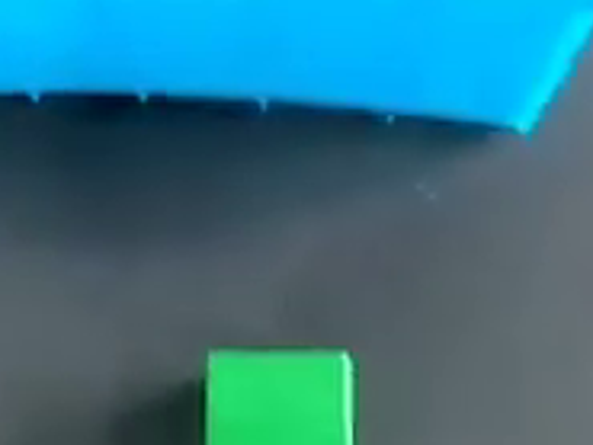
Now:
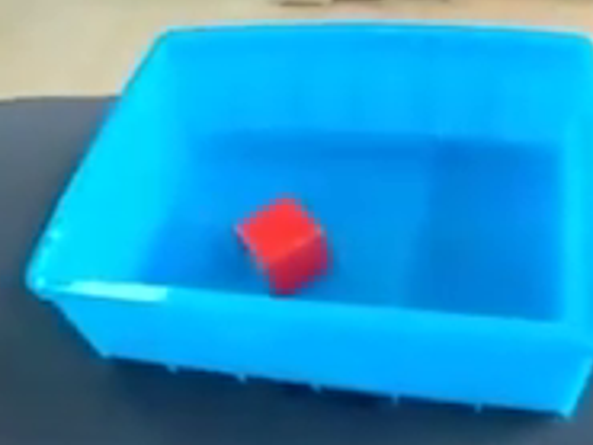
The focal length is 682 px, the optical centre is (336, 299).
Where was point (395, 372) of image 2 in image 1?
[260, 51]
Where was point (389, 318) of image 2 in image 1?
out of view
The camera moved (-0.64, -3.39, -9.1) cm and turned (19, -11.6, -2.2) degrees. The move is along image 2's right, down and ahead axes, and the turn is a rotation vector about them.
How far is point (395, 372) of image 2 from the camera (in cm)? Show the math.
Same point in image 1: (260, 51)
Lens distortion: too large to triangulate
Depth ≈ 26.0 cm
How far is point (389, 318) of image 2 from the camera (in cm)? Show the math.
Same point in image 1: out of view, so can't triangulate
Depth ≈ 22.4 cm
